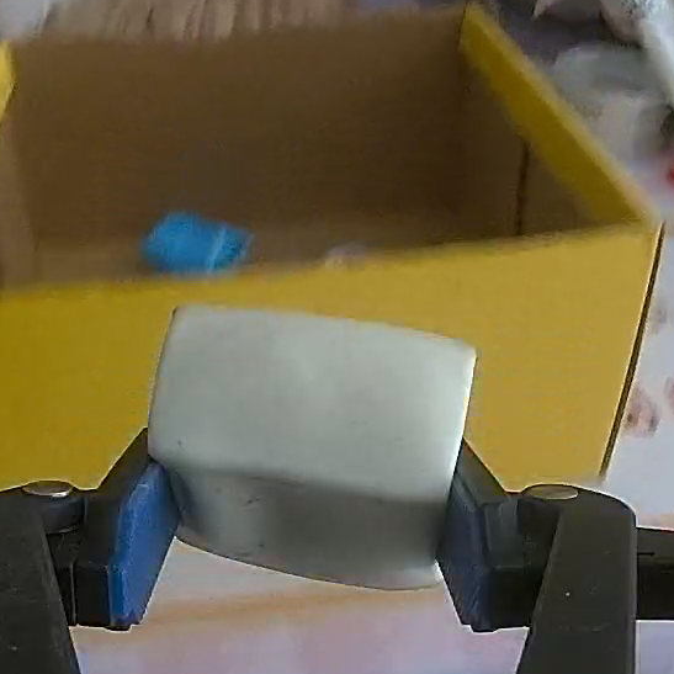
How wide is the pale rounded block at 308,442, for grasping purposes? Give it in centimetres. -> 4.2 cm
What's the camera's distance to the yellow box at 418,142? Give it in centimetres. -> 47.6 cm
